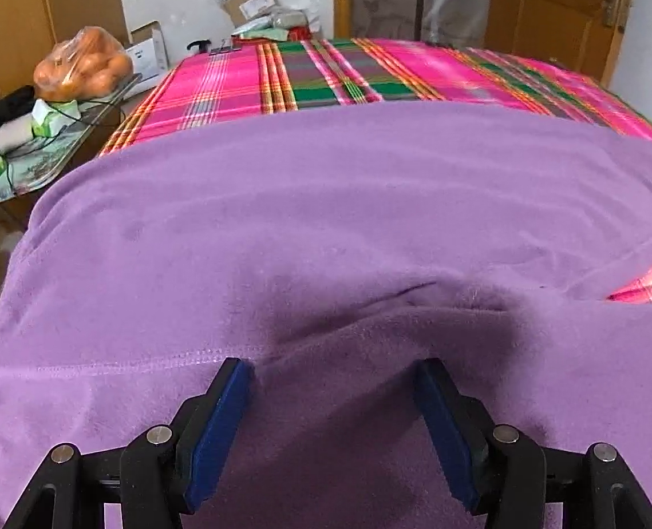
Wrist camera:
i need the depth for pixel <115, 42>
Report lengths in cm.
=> about 73.9 centimeters
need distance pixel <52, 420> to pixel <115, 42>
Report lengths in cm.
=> about 108.2 centimeters
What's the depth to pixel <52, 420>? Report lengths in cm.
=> about 10.0 centimeters
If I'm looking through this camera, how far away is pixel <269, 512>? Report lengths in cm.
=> about 8.6 centimeters
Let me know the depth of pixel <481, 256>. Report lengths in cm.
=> about 15.6 centimeters
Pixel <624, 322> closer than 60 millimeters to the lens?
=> no
